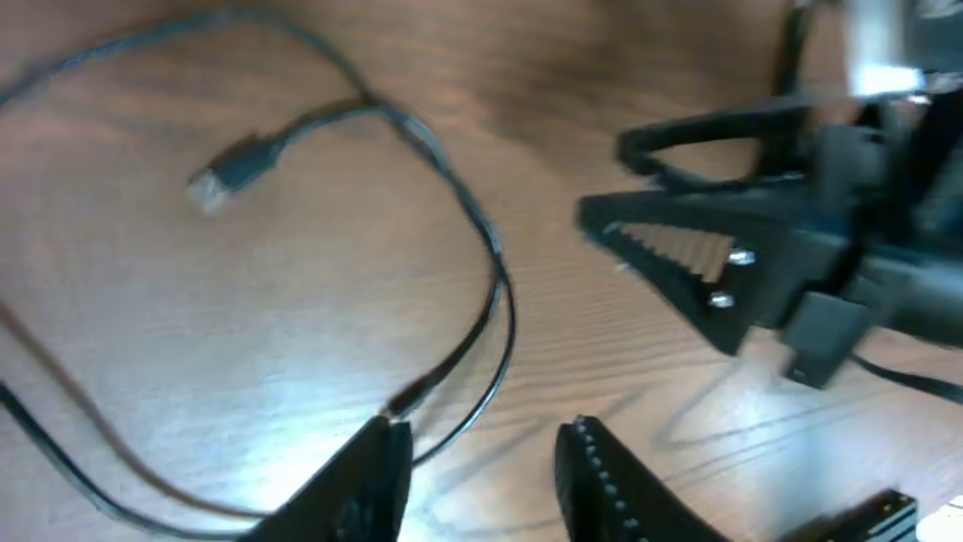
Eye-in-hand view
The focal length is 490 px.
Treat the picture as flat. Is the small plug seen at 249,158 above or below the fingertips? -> Above.
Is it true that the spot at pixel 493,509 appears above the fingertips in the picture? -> No.
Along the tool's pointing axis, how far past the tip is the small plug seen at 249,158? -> About 16.3 cm.
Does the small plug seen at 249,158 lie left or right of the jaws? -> Left.
